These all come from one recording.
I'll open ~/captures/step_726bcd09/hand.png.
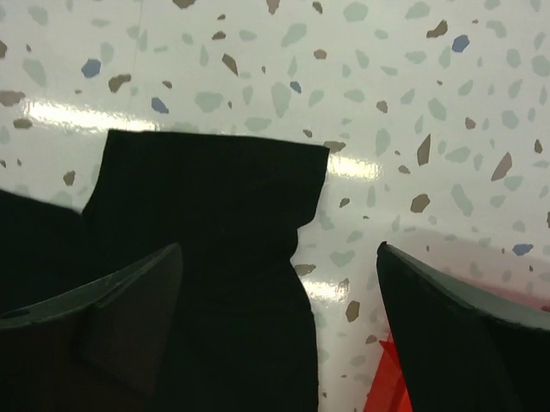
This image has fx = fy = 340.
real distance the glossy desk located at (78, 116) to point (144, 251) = 11.7cm
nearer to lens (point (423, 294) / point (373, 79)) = point (423, 294)
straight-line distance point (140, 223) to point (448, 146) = 26.7cm
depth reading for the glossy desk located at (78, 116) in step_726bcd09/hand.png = 26.1cm
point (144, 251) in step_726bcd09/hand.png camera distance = 27.8cm
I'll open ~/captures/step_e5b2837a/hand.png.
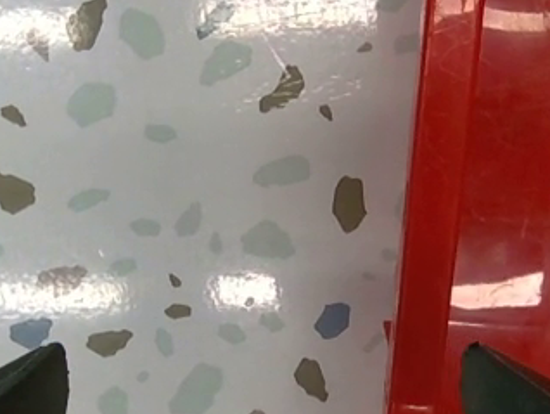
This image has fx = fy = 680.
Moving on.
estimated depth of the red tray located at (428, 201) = 17.3cm
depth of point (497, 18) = 23.8cm
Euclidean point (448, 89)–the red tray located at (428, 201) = 2.8cm
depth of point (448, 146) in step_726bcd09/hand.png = 28.9cm
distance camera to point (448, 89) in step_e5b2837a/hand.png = 16.9cm
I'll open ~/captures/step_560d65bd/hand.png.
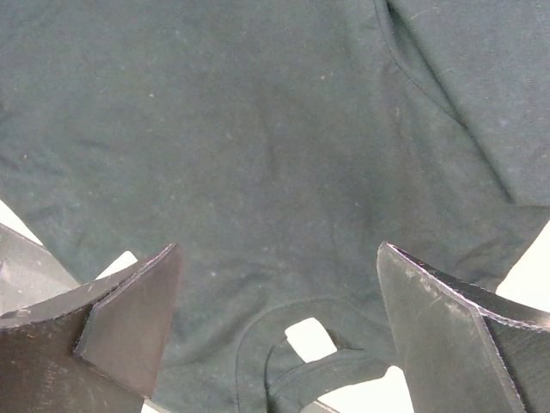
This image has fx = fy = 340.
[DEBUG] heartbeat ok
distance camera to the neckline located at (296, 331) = 27.5cm
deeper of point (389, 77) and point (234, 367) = point (234, 367)
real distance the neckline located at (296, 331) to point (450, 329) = 20.3cm
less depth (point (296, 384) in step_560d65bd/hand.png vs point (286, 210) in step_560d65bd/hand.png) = point (286, 210) in step_560d65bd/hand.png
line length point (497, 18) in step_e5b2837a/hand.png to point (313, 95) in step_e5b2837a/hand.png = 6.7cm
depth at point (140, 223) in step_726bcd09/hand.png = 27.5cm
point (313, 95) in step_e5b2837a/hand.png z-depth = 24.8cm
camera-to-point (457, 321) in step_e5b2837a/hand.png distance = 25.5cm
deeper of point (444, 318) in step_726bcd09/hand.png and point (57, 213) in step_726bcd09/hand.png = point (57, 213) in step_726bcd09/hand.png
